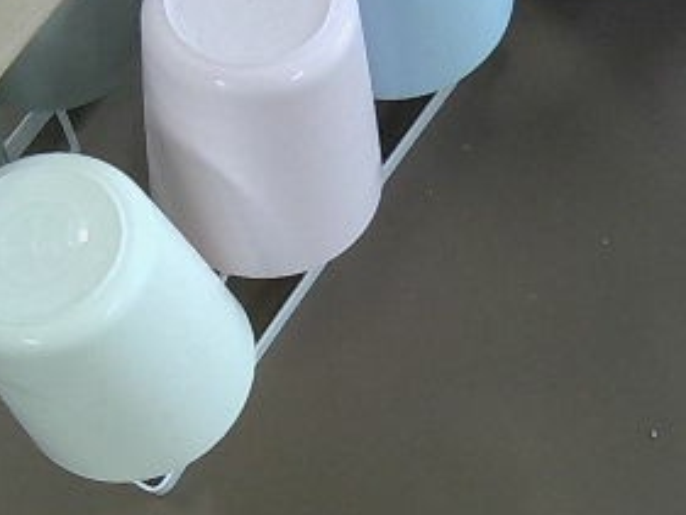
1. Estimate the distance between the camera and the spot at pixel (x=333, y=233). Report lengths in cm.
34.7 cm.
2. Estimate the distance between the camera and the spot at pixel (x=628, y=255). Report lengths in cm.
44.6 cm.
3. Estimate the distance between the camera and the spot at pixel (x=196, y=64). Report lengths in cm.
29.7 cm.
4. Estimate the distance between the camera and the spot at pixel (x=440, y=328). Report lengths in cm.
44.0 cm.
5. Estimate the distance between the camera and the spot at pixel (x=360, y=381). Report lengths in cm.
43.5 cm.
6. Estimate the distance between the camera and the spot at pixel (x=308, y=294). Report lengths in cm.
44.6 cm.
